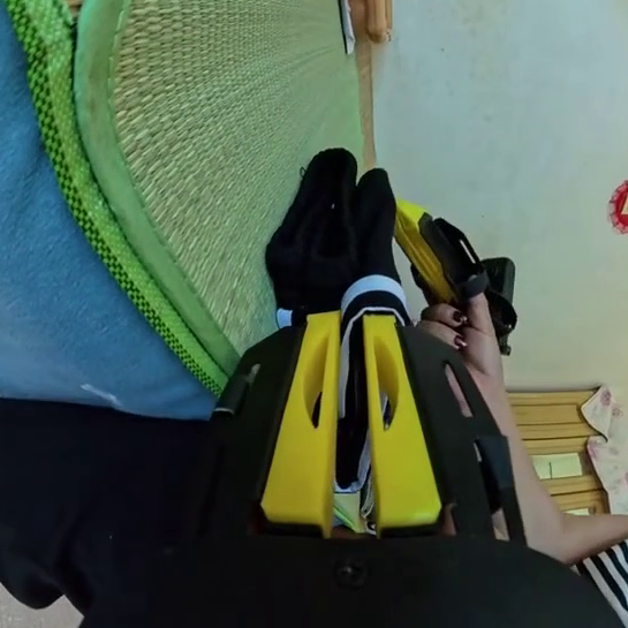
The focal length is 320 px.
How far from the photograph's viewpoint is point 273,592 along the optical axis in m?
0.04

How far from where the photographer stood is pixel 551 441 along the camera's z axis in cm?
201.6

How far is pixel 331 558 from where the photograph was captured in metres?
0.05

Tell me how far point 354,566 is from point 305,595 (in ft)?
0.03

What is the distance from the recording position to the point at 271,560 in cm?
4.8

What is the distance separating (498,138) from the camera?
1.03 m

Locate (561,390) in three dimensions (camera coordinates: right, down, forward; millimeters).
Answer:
(2153, 655, 2252)

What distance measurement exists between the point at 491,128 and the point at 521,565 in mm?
1383

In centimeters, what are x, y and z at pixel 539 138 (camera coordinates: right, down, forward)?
(86.5, -71.2, 97.3)

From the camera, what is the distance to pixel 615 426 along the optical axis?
75.83 inches

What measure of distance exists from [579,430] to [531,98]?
2.55 meters

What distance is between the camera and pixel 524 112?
3.013 feet

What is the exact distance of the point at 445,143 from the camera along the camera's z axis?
110.1 centimetres

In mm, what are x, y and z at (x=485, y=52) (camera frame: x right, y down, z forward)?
(557, -923, 806)

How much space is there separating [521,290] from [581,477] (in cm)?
173.9

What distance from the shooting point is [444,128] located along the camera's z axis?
105.8cm
